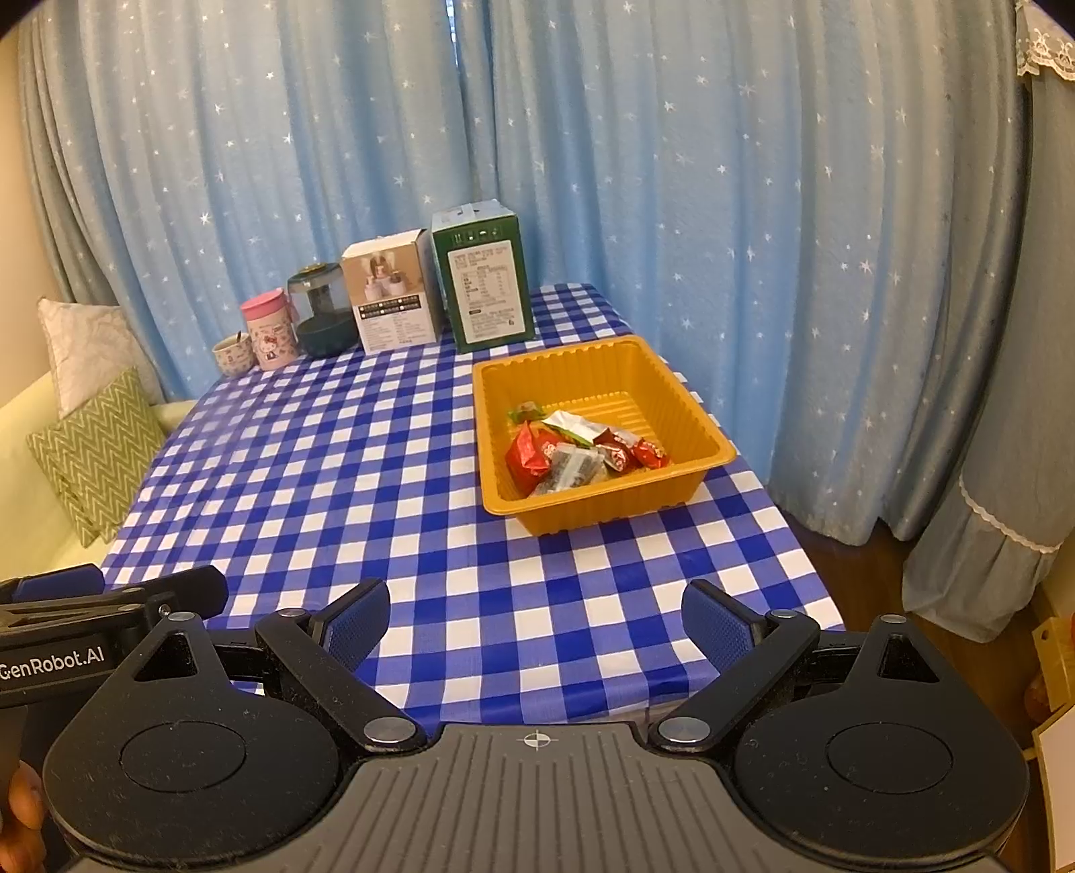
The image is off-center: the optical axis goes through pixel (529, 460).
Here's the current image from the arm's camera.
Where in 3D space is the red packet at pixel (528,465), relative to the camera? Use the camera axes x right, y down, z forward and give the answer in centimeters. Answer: (-0.7, 0.0, 47.4)
